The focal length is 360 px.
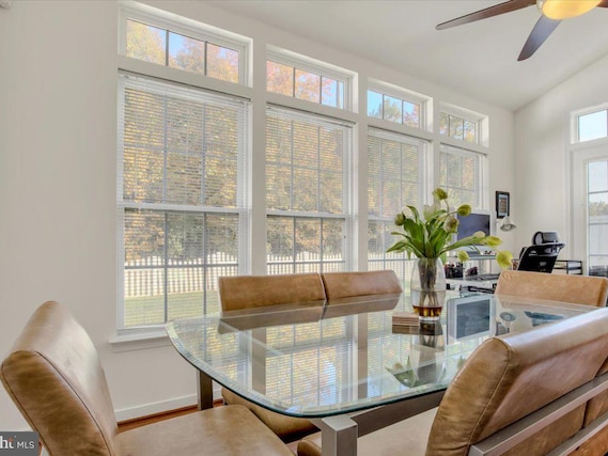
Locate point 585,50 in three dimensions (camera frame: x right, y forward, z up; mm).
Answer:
(2907, 3738, 1834)

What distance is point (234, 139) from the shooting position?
2.77 meters

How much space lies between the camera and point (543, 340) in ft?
2.24

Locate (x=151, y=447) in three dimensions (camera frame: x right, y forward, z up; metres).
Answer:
(-0.47, 1.11, -0.67)

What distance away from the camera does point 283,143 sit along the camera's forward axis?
298 centimetres

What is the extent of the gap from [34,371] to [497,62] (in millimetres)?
4360

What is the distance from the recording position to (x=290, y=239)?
3.02 metres

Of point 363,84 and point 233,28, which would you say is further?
point 363,84

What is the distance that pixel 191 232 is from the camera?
2602mm

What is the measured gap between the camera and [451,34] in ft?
10.6

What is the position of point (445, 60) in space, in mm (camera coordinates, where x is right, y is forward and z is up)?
(1381, 3548, 1642)

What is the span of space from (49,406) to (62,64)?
2.17 meters

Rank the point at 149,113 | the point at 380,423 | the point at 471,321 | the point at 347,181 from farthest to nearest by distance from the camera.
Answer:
the point at 347,181, the point at 149,113, the point at 471,321, the point at 380,423

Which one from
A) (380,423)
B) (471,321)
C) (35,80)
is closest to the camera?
(380,423)

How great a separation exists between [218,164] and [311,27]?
1347mm

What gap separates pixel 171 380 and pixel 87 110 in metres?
1.81

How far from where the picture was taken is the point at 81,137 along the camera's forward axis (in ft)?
7.24

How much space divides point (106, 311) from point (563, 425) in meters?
2.32

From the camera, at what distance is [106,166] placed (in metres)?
2.28

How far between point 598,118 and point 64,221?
515cm

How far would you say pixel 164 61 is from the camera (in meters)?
2.53

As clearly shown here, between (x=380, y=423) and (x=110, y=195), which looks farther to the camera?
(x=110, y=195)

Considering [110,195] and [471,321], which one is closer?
[471,321]
